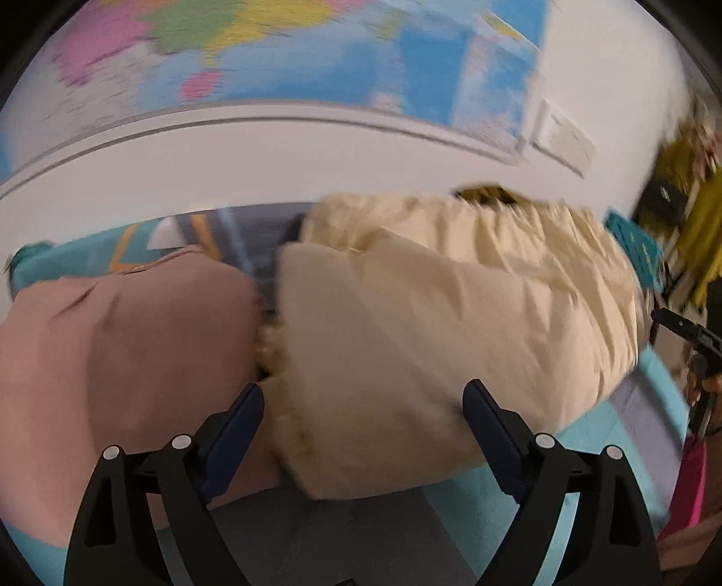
Query: Is point (218, 108) or is point (183, 444) the farther one from the camera? Answer in a sentence.
Result: I'd go with point (218, 108).
Query: What is the depth value of point (360, 117)? Answer in a sentence.
Result: I'd say 22.4 centimetres.
Query: Can you tell how far point (460, 113) is from the camera? Answer in a sentence.
Result: I'd say 25.3 centimetres.
Query: How far away does point (164, 203) sit from the point where this was shot? Tell me briefly.
Result: Somewhere near 19.8 centimetres.
Query: Between point (483, 409) and point (424, 186), which is at greater depth? Answer in a sentence.
Result: That would be point (424, 186).
